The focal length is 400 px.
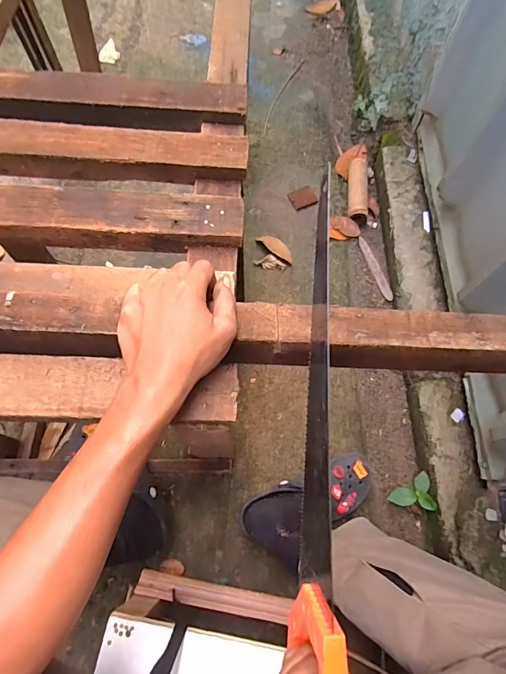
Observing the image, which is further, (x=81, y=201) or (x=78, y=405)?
(x=81, y=201)

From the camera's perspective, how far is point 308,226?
1.00 meters

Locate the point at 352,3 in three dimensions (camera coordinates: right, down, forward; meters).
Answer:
(0.326, -1.090, 1.302)

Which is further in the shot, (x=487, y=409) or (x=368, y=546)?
(x=487, y=409)

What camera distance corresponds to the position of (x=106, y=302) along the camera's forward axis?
1.232ft

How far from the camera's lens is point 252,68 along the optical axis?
1.24 metres

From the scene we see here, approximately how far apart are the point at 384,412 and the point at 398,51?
0.99 meters

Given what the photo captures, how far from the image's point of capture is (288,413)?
82.3 cm

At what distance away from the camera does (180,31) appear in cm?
129.0

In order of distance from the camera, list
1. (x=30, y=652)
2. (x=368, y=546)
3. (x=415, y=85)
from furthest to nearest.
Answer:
(x=415, y=85) → (x=368, y=546) → (x=30, y=652)

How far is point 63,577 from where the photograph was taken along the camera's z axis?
28.4 centimetres

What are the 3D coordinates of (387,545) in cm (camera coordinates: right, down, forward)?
(19.9, 30.9, 58.9)

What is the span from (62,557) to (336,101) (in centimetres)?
134.6

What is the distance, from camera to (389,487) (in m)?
0.78

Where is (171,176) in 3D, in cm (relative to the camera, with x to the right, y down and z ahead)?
(-10.6, -20.8, 51.6)

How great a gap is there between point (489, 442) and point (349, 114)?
1.00 metres

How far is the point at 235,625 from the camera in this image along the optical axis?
575mm

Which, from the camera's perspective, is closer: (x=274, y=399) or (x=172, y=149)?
(x=172, y=149)

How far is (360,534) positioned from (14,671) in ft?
1.58

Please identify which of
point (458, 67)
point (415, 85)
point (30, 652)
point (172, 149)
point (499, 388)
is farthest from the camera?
point (415, 85)

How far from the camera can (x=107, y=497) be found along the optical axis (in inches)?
11.83
